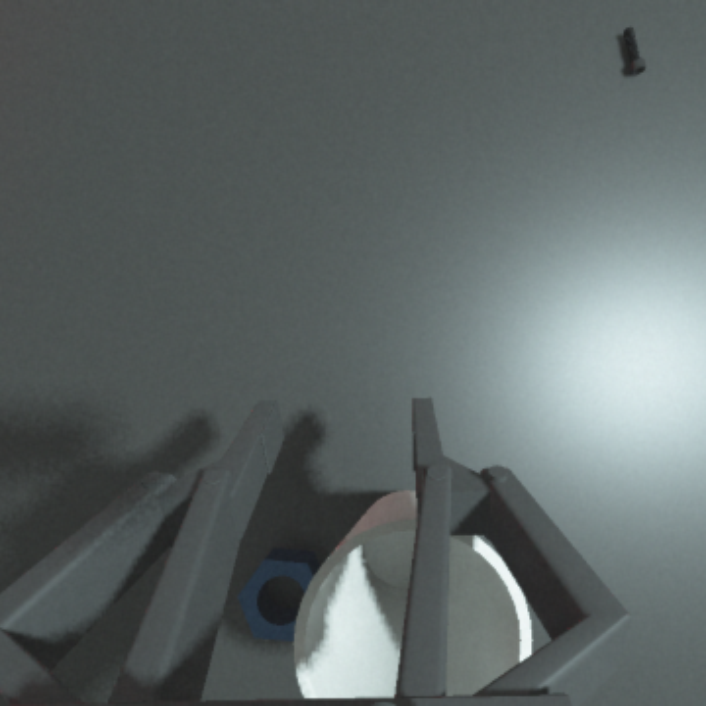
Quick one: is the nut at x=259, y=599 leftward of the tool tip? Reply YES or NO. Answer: YES
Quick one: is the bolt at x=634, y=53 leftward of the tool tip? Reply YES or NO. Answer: NO
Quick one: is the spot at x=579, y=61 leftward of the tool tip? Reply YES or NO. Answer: NO
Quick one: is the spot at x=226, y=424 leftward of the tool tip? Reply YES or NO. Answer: YES
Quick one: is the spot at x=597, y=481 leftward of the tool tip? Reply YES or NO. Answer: NO
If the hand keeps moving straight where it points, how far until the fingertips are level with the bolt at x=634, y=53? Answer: About 6.2 inches, forward only.
